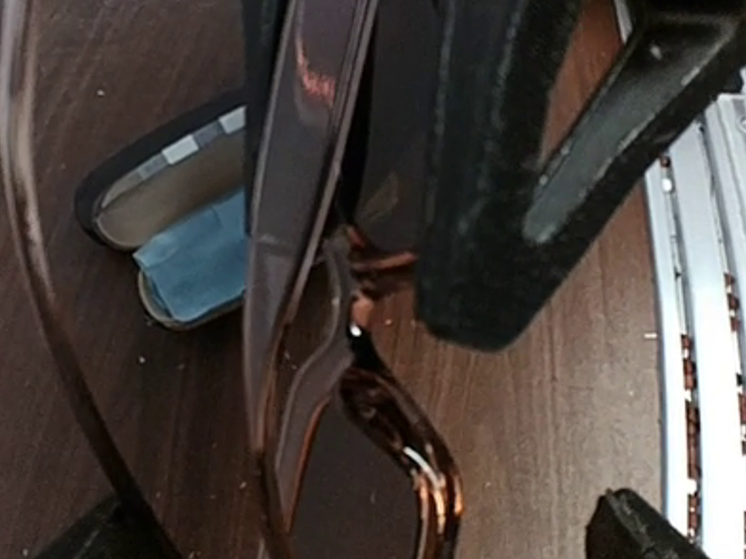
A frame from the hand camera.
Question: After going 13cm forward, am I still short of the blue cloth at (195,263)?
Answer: yes

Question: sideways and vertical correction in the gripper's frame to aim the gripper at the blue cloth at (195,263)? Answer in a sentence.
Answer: To line the gripper up with the blue cloth at (195,263) in its own frame, it should move 9.8cm left and 8.6cm down.

